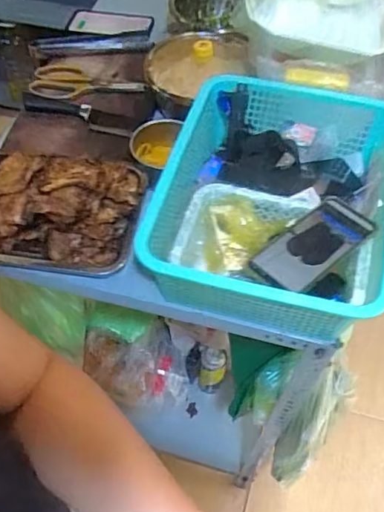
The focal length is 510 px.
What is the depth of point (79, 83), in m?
0.903
